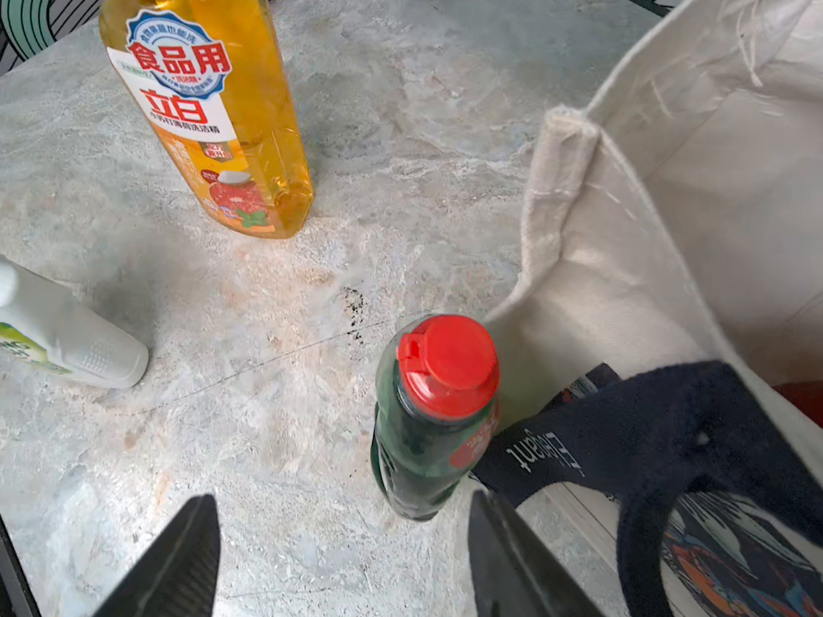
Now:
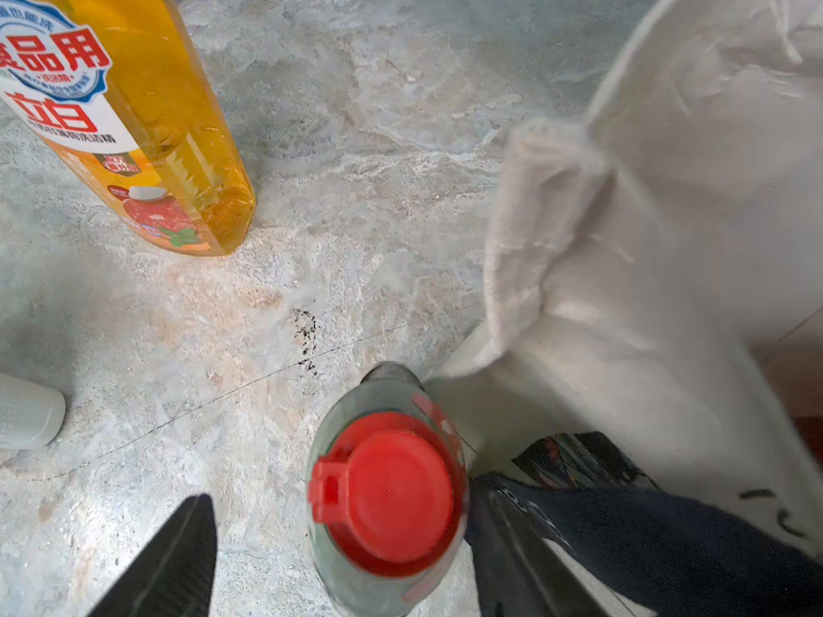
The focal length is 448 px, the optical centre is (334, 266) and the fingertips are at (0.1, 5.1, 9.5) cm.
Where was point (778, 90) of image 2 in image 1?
[762, 110]
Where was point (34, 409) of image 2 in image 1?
[127, 353]
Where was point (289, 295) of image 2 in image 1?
[340, 275]
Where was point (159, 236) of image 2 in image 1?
[233, 217]
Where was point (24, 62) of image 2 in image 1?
[165, 66]
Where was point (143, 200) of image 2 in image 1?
[228, 184]
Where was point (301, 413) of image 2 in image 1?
[348, 375]
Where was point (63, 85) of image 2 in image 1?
[191, 85]
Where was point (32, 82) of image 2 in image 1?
[166, 82]
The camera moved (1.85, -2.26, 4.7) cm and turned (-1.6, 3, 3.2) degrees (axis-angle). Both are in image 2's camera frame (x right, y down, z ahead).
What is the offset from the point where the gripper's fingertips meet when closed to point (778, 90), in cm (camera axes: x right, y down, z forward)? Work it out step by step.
In image 1: (762, 110)
Lens distortion: small
With the camera's turn undone = (762, 110) rotated by (1.6, -3, -3.2) degrees = (714, 81)
Disparity in x = 714 - 778 = -64 px
Pixels from centre = 714 - 334 = 380 px
Depth = (focal length * move right - pixels from centre * move ahead) / disparity = (448 * 1.85 - 380 * 4.7) / (-64) = (828.8 - 1786) / (-64) = -957.2 / (-64) = 15.0 cm
Right of the camera ~ 14.9 cm
Down from the camera ~ -5.5 cm
From the fingertips = (right, down, depth) - fingertips = (14.9, -5.5, 15.0) - (0.1, 5.1, 9.5) = (14.8, -10.6, 5.5) cm
Between the fingers? no
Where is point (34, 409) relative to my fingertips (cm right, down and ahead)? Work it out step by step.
In image 1: (127, 353)
Lens distortion: small
With the camera's turn undone = (127, 353) rotated by (1.6, -3, -3.2) degrees = (104, 354)
Disparity in x = 104 - 34 = 70 px
Pixels from centre = 104 - 334 = -230 px
Depth = (focal length * move right - pixels from centre * move ahead) / disparity = (448 * 1.85 - (-230) * 4.7) / 70 = (828.8 - (-1081)) / 70 = 1909.8 / 70 = 27.3 cm
Right of the camera ~ -18.4 cm
Down from the camera ~ 8.2 cm
From the fingertips = (right, down, depth) - fingertips = (-18.4, 8.2, 27.3) - (0.1, 5.1, 9.5) = (-18.5, 3.1, 17.8) cm
Between the fingers? no
